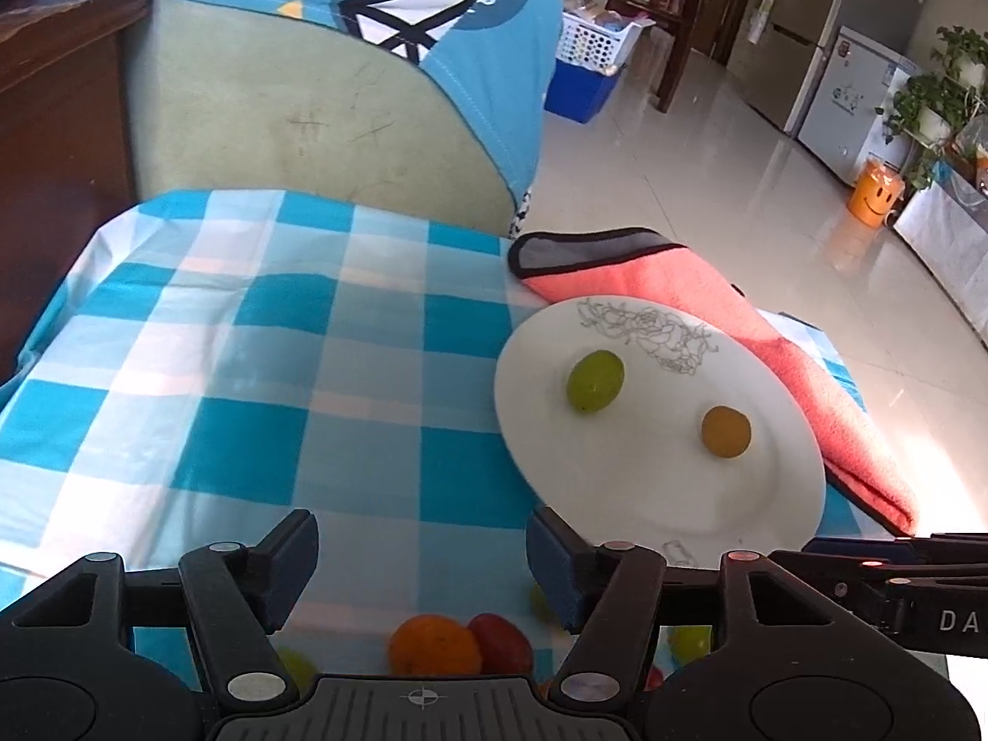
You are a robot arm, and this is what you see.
the green fruit at pixel column 595, row 382 span across = 3 cm
greater camera distance (the pink towel, the green fruit at pixel column 595, row 382) = The pink towel
shallower of the orange fruit at pixel column 430, row 643 and the white plate at pixel column 629, row 471 = The orange fruit
